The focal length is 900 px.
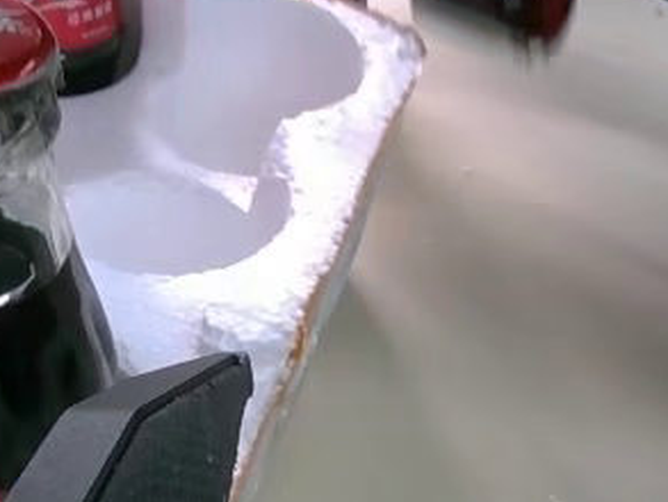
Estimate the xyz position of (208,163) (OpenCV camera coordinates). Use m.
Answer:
(-0.037, -0.026, 0.280)

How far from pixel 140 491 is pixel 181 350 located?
131 millimetres

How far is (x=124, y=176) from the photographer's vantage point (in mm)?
274

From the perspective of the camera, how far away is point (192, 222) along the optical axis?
255 millimetres

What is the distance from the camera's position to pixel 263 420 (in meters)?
0.203

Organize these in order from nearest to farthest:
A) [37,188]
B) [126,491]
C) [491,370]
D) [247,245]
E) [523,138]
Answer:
[126,491] → [37,188] → [247,245] → [491,370] → [523,138]

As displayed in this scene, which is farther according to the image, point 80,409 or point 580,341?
point 580,341

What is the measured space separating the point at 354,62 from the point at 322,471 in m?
0.134

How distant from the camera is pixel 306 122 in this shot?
28.5 centimetres

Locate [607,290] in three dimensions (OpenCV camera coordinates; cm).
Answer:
(12.1, 1.8, 38.6)

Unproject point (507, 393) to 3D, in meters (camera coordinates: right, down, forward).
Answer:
(0.065, 0.054, 0.331)

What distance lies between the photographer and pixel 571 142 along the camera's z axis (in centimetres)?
47.1

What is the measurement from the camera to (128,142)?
28.5 centimetres

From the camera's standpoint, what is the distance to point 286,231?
24.9 cm

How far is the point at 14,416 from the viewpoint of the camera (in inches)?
5.83

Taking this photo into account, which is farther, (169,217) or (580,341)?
(580,341)

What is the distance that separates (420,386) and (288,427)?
0.053 metres

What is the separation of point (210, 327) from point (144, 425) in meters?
0.136

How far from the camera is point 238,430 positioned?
0.340 ft

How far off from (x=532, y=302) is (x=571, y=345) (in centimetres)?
2.6

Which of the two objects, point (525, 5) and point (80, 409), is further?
point (525, 5)

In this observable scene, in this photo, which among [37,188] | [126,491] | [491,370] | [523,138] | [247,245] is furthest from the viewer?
[523,138]

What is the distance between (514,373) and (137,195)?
0.156 meters
